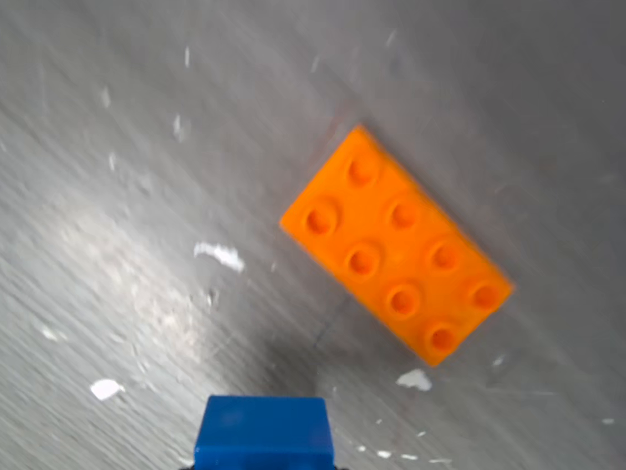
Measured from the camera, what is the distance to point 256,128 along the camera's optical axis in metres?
0.11

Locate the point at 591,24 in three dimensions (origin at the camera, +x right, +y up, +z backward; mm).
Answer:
(72, 50, -110)

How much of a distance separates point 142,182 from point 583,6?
126mm

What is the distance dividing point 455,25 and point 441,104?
0.72 inches

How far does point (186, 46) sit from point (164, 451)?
12.1 cm

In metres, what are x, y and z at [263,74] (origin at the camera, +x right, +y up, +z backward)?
(-0.014, 0.041, -0.106)

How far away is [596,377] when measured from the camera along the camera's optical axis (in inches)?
4.94

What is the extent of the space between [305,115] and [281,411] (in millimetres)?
75

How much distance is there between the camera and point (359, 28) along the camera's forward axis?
0.348 ft

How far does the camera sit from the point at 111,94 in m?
0.10

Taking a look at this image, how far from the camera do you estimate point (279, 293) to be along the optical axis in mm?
115

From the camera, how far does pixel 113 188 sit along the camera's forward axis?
0.11 meters

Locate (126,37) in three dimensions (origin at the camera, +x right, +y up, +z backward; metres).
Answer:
(-0.051, 0.050, -0.102)

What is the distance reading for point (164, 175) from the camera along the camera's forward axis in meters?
0.11

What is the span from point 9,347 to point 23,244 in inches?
1.34

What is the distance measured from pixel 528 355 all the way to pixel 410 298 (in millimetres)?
49

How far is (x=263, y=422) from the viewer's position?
85mm

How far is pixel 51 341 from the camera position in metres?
0.11
